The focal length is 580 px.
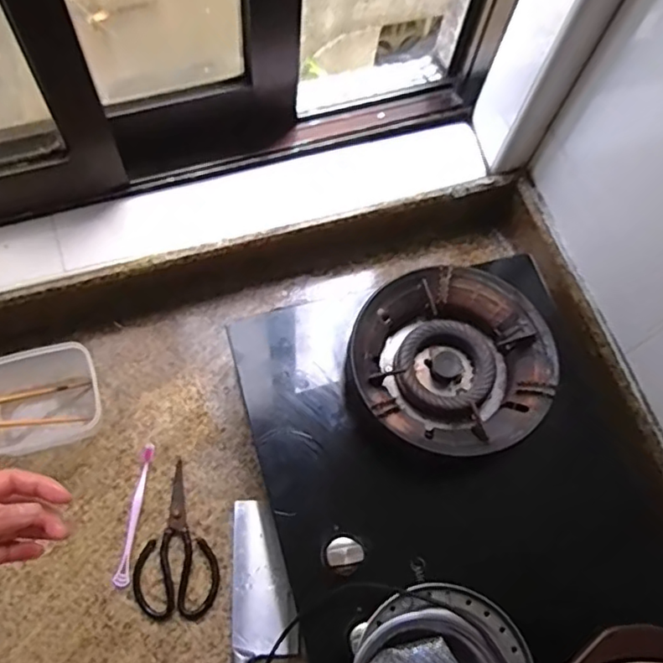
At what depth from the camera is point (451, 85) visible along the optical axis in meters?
0.898

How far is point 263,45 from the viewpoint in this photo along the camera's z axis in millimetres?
735

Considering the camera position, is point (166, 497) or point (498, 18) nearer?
point (166, 497)

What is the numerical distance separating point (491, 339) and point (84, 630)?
596 mm

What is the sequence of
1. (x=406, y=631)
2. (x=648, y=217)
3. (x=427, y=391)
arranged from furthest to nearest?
(x=648, y=217) → (x=427, y=391) → (x=406, y=631)

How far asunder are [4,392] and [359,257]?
519 millimetres

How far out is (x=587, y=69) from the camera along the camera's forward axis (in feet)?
2.315

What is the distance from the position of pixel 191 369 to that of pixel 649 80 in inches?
31.98

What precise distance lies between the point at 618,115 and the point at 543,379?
558mm

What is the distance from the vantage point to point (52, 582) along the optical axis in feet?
2.101

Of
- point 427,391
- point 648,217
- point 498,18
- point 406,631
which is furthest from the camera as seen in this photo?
point 648,217

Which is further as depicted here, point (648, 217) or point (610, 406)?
point (648, 217)

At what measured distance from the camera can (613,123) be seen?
1011mm

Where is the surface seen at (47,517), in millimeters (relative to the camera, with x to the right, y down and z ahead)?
(-212, 139, 405)

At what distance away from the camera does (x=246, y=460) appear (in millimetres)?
725

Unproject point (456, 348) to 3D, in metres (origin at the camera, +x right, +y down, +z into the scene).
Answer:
(0.146, 0.023, 0.706)

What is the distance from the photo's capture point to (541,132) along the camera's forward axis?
2.581 feet

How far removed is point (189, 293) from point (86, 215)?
0.168 meters

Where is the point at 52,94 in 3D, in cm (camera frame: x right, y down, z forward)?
(-30.6, -25.6, 64.5)

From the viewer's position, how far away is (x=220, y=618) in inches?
25.23

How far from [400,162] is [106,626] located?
28.80 inches

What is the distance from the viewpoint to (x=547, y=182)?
1061mm

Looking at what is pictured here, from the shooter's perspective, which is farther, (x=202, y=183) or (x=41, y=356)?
(x=202, y=183)
